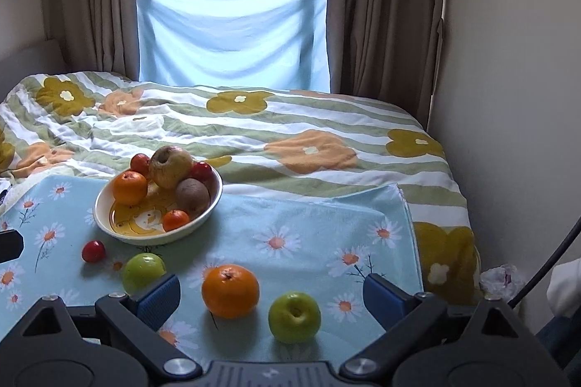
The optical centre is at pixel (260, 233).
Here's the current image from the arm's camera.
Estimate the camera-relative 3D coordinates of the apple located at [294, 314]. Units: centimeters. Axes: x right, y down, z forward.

(2.4, 10.4, 27.6)

